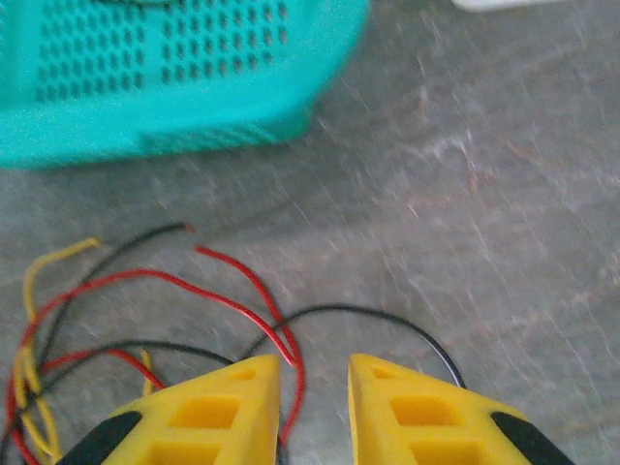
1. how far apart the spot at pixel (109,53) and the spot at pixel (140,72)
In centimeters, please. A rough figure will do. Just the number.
3
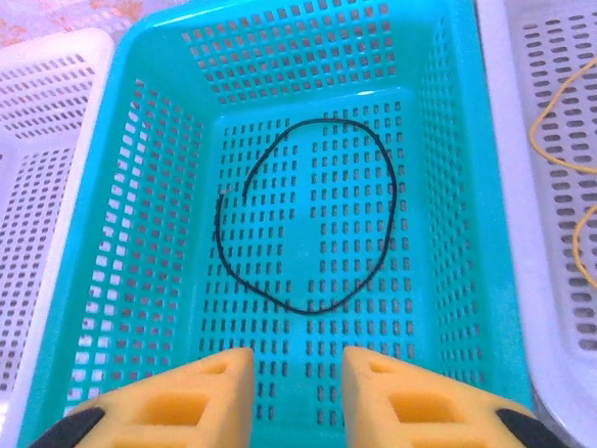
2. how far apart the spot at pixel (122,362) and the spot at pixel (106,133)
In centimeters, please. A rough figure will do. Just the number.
16
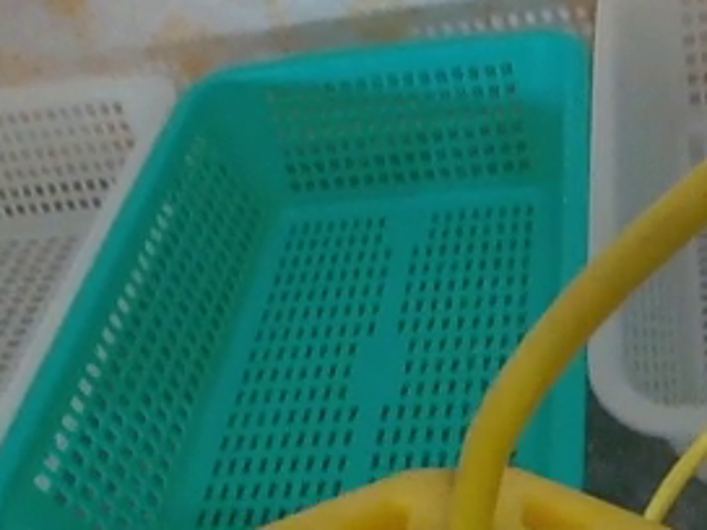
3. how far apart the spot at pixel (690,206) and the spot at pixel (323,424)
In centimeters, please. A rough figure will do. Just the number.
52
